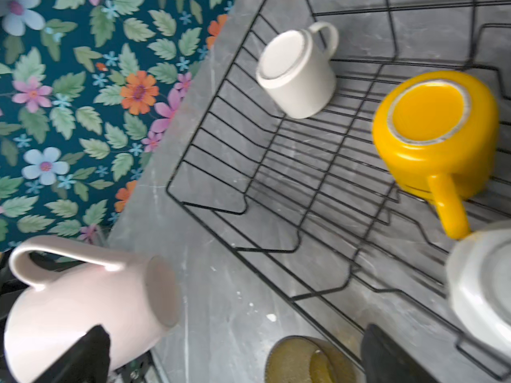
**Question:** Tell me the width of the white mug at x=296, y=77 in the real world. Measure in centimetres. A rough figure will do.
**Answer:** about 10 centimeters

